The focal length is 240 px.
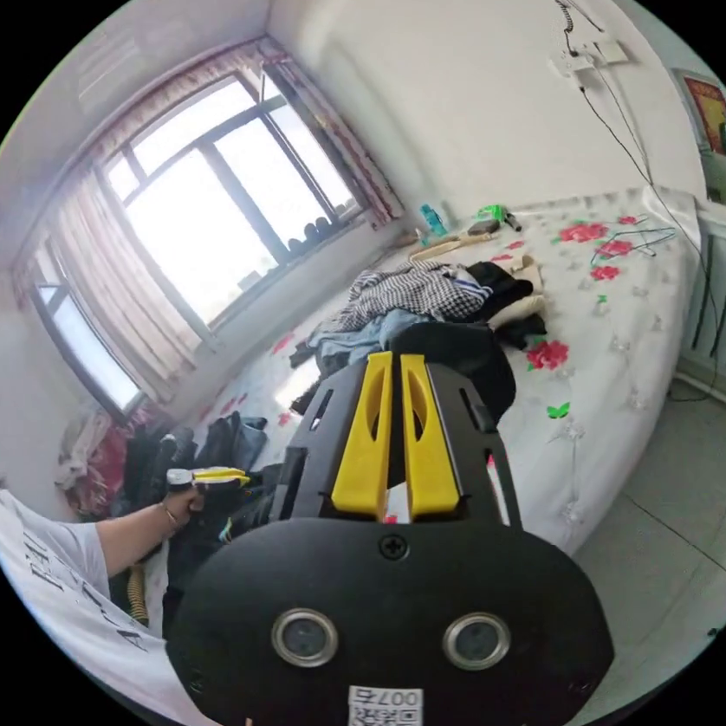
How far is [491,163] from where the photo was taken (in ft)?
3.073

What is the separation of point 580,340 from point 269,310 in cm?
210.3

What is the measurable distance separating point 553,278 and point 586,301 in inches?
6.95

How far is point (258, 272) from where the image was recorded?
1.994 metres

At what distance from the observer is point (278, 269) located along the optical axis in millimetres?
1990

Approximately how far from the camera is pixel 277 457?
73.2 cm

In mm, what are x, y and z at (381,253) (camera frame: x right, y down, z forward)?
(155, -988, 2053)

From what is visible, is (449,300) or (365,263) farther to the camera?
(365,263)

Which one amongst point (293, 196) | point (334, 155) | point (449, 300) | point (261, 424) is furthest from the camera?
point (293, 196)

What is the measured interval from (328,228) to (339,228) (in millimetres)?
96

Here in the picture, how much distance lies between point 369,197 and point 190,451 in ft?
6.616

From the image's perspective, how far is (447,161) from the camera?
1.137 metres

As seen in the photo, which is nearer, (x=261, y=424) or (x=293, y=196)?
(x=261, y=424)

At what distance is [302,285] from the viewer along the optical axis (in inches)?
79.31

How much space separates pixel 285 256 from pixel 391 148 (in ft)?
4.138

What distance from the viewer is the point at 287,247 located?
1.993m

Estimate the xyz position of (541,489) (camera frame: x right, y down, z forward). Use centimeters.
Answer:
(25.9, 19.2, 26.9)

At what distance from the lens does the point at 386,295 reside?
0.699 m

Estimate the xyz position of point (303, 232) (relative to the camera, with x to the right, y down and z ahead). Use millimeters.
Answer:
(-564, -1184, 2011)

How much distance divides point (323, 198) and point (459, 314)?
6.689 ft

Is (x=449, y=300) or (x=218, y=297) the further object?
(x=218, y=297)

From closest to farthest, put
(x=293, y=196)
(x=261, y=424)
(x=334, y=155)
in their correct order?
(x=261, y=424), (x=334, y=155), (x=293, y=196)

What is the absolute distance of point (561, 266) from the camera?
1.892 feet
